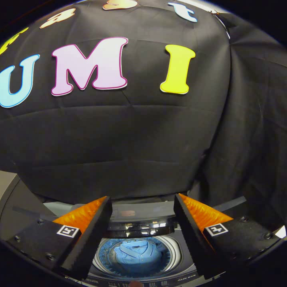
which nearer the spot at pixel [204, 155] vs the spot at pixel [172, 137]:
the spot at pixel [172, 137]
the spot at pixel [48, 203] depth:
761 millimeters
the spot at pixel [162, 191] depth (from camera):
903 millimeters
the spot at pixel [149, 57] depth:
461 millimeters
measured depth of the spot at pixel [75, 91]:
477 millimeters
